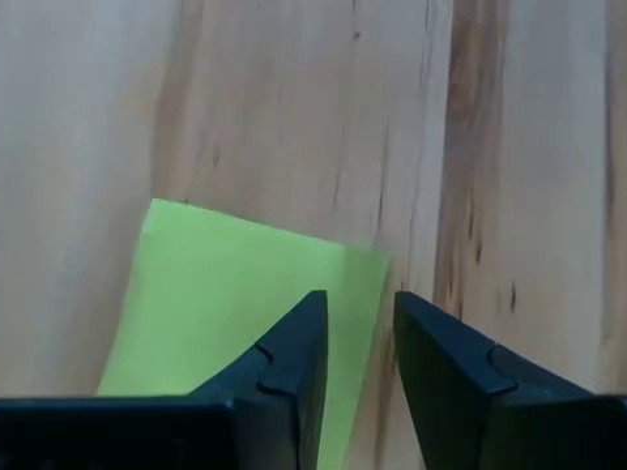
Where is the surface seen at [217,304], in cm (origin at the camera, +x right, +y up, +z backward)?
(-2.7, -2.0, -12.2)

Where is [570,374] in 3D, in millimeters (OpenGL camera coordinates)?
(66, -36, -107)

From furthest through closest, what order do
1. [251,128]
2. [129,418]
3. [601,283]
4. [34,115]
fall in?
[34,115]
[251,128]
[601,283]
[129,418]

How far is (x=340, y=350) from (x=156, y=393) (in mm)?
54

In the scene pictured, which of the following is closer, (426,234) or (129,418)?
(129,418)

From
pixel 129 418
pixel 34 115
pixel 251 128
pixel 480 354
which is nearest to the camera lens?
pixel 129 418

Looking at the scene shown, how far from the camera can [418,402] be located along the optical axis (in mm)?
86

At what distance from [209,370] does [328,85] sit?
0.306 feet

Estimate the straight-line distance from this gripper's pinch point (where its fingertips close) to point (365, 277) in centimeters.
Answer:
1.2

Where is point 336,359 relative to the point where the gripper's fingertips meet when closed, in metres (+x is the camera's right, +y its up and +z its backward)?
(-0.007, -0.016, -0.009)

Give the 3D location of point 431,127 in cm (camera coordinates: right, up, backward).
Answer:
(3.5, 3.2, -12.5)

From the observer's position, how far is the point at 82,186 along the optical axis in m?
0.15

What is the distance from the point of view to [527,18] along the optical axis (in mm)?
124

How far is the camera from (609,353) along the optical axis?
0.347ft

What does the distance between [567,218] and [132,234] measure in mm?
132

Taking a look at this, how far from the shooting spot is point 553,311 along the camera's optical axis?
110 millimetres

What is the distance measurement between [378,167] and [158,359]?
8.4 cm

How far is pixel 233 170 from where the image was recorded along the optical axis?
137 millimetres

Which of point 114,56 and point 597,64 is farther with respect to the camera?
point 114,56

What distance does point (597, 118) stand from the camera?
115 millimetres

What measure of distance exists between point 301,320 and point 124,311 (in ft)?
0.22

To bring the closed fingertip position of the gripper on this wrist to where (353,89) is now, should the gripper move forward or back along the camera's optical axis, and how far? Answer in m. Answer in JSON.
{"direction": "forward", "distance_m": 0.024}

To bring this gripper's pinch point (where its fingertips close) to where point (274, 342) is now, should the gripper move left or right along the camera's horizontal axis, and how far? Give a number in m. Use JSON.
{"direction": "left", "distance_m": 0.020}

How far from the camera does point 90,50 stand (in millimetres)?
158

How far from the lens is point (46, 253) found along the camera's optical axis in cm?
14.8
